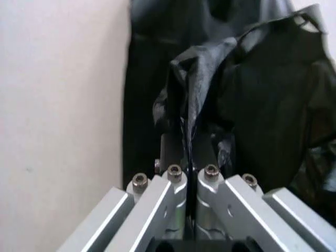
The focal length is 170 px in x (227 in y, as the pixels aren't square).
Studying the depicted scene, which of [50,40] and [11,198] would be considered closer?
[50,40]

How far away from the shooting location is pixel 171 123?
0.126 meters

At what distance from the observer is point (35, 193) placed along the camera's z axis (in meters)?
0.251

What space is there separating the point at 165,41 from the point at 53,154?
19.5cm

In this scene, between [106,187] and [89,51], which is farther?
[106,187]

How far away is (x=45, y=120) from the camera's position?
0.224 meters

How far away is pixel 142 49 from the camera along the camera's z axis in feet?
0.654

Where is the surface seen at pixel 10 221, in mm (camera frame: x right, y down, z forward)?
(-229, 103, 253)

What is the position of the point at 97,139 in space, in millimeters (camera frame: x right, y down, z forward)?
(-102, 14, 254)

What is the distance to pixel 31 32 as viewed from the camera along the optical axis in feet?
0.629

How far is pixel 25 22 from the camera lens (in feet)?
0.614

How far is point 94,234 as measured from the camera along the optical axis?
6.4cm

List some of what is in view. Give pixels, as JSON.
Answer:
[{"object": "garbage bag", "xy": [194, 78]}]

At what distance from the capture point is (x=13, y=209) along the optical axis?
24.9 centimetres

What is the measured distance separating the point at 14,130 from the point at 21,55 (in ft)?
0.242

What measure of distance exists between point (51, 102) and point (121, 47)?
10.5 centimetres

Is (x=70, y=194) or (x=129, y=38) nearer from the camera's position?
(x=129, y=38)

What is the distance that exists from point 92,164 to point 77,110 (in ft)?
0.226
